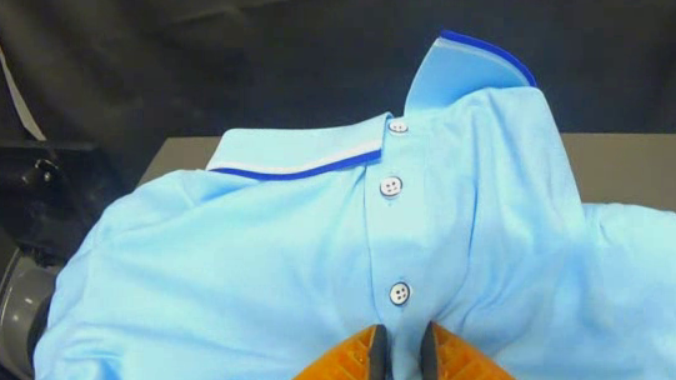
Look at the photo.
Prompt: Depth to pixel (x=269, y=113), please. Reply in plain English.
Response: Approximately 87.3 cm.

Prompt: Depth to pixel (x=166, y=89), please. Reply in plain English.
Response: Approximately 82.9 cm.

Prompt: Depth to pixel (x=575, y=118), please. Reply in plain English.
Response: Approximately 75.3 cm.

